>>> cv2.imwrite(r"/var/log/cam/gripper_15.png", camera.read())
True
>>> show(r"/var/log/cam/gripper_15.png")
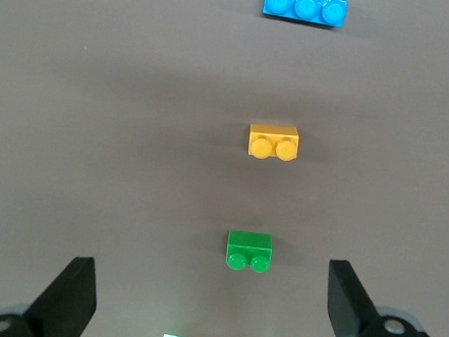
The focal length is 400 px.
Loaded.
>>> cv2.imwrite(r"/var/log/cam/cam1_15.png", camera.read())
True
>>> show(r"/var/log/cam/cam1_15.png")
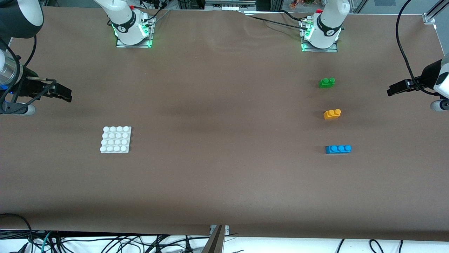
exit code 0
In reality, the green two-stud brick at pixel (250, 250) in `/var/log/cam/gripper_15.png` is 65 millimetres wide.
